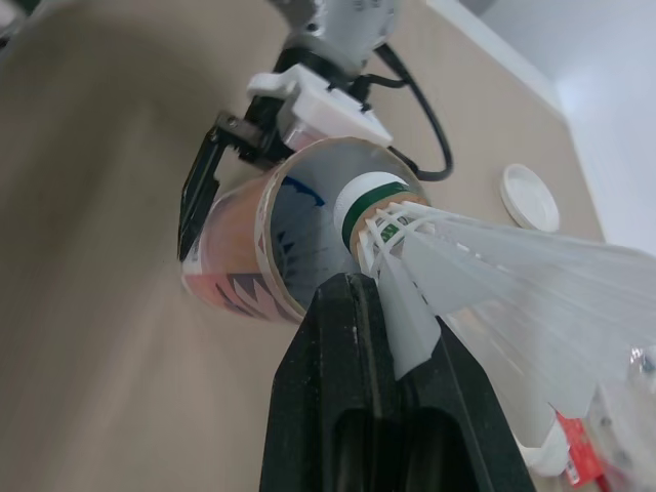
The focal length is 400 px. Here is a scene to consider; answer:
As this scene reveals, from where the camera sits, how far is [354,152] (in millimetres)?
129

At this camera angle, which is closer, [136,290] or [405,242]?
[405,242]

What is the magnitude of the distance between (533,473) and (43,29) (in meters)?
0.496

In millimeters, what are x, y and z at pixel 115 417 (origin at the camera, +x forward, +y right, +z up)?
(194, -104, -84)

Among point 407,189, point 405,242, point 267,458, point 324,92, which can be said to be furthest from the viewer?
point 324,92

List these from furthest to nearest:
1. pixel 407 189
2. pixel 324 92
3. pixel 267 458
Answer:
pixel 324 92
pixel 407 189
pixel 267 458

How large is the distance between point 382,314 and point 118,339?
0.615 feet

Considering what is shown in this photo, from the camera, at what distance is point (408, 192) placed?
0.350 ft

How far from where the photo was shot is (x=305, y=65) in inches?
9.04

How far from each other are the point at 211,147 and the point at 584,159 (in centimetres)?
72.9

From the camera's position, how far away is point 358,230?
0.336 feet

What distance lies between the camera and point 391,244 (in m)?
0.085

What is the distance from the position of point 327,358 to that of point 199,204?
17.1cm

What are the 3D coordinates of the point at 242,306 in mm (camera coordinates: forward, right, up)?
(164, -35, -25)

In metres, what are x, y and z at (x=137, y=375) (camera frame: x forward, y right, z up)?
(0.207, -0.099, -0.067)

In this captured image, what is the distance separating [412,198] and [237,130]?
0.142 meters

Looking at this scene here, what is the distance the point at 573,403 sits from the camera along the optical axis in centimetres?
7.1

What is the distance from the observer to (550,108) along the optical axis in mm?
786

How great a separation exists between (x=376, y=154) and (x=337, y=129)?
0.222 ft

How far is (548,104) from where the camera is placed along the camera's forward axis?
31.06 inches

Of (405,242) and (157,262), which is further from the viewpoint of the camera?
(157,262)

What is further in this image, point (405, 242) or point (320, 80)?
point (320, 80)

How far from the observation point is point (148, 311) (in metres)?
0.223
